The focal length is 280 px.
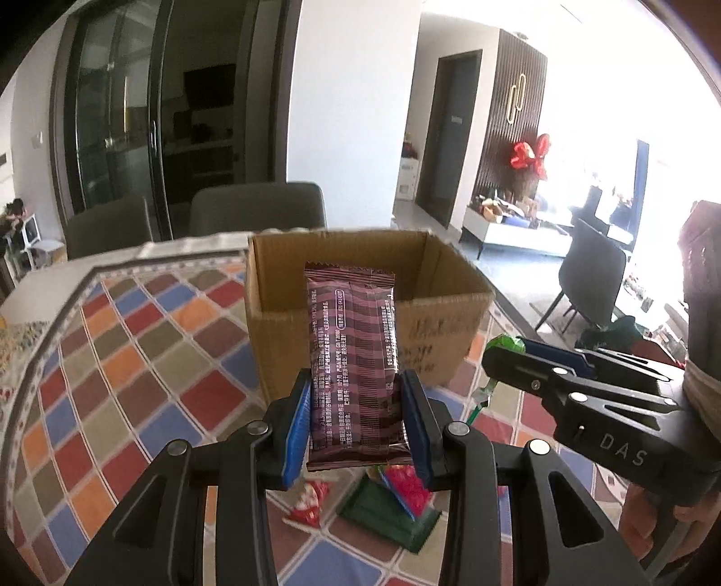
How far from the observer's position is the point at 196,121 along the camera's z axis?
2.346 meters

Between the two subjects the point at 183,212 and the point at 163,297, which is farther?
the point at 183,212

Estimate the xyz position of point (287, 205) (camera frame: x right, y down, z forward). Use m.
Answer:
(-0.183, -0.264, 0.677)

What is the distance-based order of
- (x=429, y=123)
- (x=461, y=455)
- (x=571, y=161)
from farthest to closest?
(x=429, y=123) > (x=571, y=161) > (x=461, y=455)

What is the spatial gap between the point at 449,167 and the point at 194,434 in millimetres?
3385

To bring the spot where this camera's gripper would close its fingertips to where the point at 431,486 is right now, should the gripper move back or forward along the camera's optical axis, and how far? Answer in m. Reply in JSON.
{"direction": "back", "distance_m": 0.065}

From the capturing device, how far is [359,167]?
4.289 feet

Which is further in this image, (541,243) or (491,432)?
(541,243)

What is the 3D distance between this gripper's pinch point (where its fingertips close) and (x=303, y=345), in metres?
0.098

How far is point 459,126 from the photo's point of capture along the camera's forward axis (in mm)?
2451

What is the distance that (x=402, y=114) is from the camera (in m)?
1.159

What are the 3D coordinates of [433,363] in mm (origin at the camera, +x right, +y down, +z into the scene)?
(84, 62, 292)

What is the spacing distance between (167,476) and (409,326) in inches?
8.40

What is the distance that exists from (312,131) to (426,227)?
1.938 meters

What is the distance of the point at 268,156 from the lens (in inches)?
49.40

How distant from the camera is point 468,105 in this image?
219.4 centimetres

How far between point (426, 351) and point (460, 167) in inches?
114.93

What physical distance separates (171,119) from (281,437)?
12.557 feet

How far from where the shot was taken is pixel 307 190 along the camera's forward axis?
0.683 meters

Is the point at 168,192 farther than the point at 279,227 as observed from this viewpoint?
Yes

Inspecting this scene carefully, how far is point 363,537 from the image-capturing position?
0.188 meters

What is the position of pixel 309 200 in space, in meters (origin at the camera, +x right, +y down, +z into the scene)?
(-0.126, -0.281, 0.689)

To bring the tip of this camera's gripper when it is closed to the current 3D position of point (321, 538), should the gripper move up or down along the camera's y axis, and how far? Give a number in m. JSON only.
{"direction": "down", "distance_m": 0.175}

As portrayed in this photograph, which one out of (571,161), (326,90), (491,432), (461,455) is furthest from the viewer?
(571,161)

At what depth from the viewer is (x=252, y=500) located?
0.049 metres

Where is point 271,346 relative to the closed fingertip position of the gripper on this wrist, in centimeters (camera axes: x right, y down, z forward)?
(-6.7, -0.3, 8.0)

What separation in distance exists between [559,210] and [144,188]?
15.287 feet
